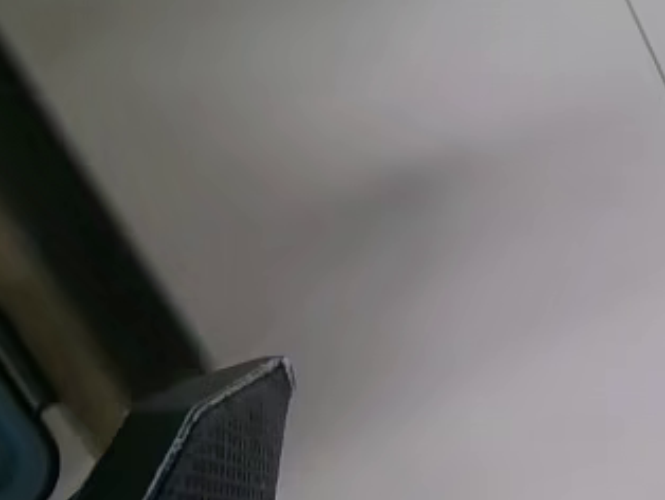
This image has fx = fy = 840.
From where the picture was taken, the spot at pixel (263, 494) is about nine centimetres away.
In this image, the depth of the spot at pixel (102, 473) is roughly seven centimetres.
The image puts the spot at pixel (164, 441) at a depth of seven centimetres.
